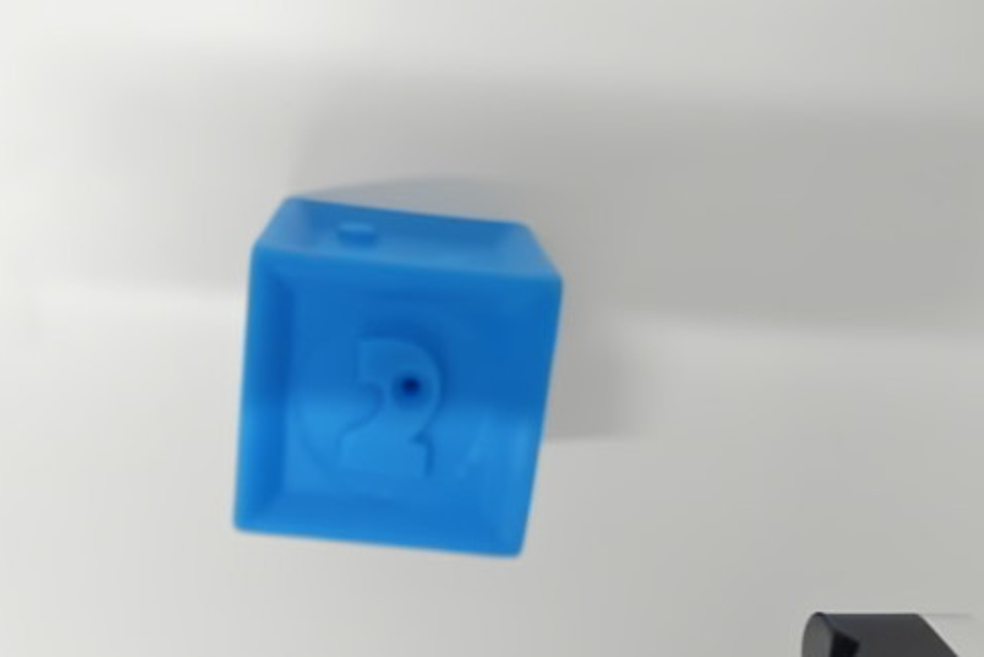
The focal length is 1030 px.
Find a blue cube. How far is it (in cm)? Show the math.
Pixel: (401, 336)
Edges: (246, 362), (547, 391)
Apparent size = sqrt((547 - 246)**2 + (391 - 362)**2) = 302 px
Physical size ~ 5.3 cm
Distance from the camera = focal length * physical size / apparent size = 1030 * 5.3 / 302 = 18.1 cm
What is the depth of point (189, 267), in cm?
22.9
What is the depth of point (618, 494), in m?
0.243
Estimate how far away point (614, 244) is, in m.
0.227
